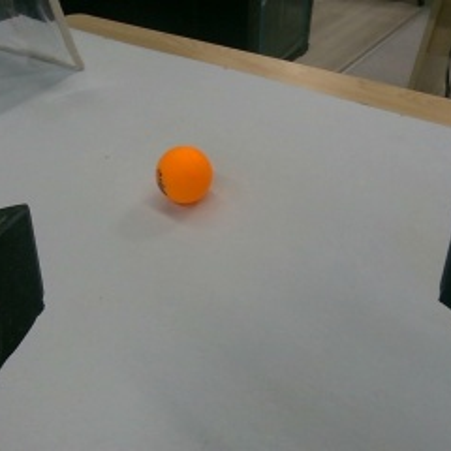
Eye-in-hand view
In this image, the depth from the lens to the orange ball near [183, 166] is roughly 27.4 cm.
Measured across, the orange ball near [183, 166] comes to 3.8 cm.
